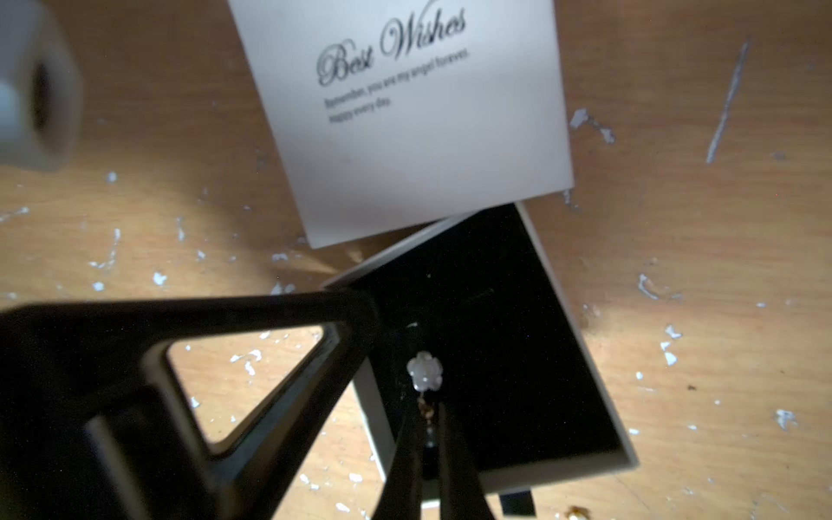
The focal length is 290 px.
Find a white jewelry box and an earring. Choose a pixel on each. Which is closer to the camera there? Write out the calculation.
White jewelry box: at (419, 134), depth ≈ 7.7 cm
Earring: at (425, 371), depth ≈ 10.7 cm
Compare the depths: 7.7 < 10.7
Answer: white jewelry box
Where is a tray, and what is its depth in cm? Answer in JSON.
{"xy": [518, 352], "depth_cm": 9.9}
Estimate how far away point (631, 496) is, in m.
0.135
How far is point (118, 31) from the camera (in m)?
0.125
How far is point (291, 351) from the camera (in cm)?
15.5
